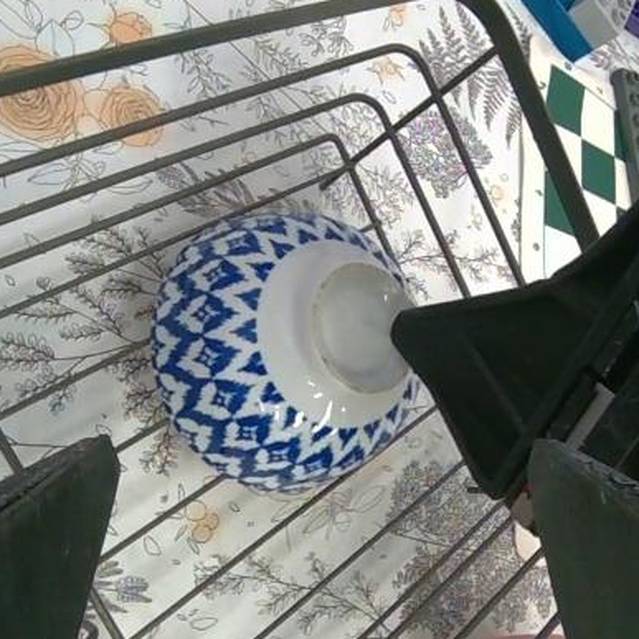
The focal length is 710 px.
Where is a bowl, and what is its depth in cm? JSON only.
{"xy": [286, 382], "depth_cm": 24.4}
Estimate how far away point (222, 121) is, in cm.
32.6
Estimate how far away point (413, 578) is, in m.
0.350
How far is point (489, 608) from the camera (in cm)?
36.4
